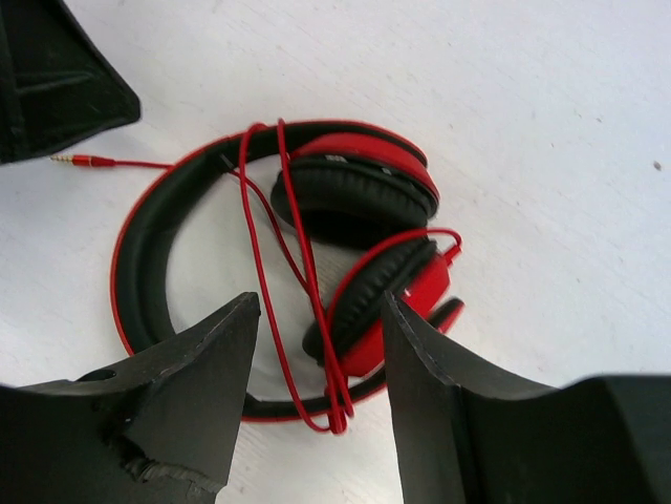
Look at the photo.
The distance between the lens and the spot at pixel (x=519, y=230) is 28.7 cm.
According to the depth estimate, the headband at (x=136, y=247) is 22.6 cm from the camera.
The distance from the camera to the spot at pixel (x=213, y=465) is 9.8 cm.
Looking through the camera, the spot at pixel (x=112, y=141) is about 26.8 cm away.
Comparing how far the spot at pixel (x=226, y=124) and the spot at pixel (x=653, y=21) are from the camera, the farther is the spot at pixel (x=653, y=21).
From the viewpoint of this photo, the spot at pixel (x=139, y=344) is 21.6 cm away.
